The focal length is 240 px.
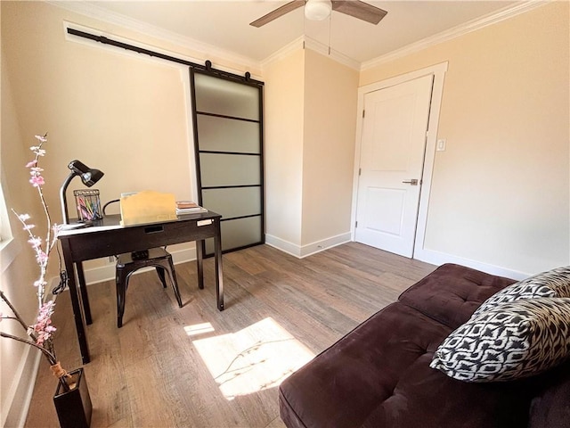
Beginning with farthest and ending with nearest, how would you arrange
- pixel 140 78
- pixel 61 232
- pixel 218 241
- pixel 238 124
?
pixel 238 124, pixel 140 78, pixel 218 241, pixel 61 232

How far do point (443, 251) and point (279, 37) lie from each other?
9.80ft

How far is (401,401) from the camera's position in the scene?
726 millimetres

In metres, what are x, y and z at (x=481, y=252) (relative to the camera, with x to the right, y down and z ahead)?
(2.04, 0.40, 2.44)

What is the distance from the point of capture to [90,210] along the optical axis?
5.10 feet

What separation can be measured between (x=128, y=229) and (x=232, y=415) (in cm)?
115

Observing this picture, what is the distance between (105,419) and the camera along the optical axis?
3.57 feet

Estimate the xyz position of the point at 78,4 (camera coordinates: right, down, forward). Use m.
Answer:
(-1.72, -1.74, 1.96)

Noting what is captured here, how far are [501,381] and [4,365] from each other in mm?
1909

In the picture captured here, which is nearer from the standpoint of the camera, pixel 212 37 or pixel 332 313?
pixel 332 313

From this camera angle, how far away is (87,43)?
81.0 inches

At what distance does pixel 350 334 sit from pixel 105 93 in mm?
2792

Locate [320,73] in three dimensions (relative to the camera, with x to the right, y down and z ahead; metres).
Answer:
(0.41, -1.65, 2.77)

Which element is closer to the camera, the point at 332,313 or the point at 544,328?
the point at 544,328

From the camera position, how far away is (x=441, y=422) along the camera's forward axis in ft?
2.15

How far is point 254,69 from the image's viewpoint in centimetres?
309

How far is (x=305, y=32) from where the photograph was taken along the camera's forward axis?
7.94ft

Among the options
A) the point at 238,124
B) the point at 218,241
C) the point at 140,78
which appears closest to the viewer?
the point at 218,241

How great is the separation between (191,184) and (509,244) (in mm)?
3363

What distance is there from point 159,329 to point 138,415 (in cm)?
62

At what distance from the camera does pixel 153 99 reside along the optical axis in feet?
7.96

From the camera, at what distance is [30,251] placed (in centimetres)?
175

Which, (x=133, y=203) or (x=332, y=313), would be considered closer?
(x=133, y=203)
